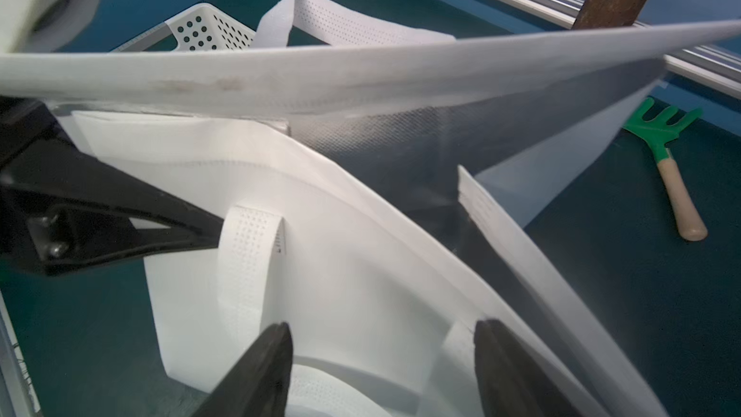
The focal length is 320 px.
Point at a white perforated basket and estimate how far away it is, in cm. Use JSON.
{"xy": [206, 30], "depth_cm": 51.8}
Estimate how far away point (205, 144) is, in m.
0.121
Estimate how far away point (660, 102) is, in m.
0.457
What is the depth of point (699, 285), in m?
0.326
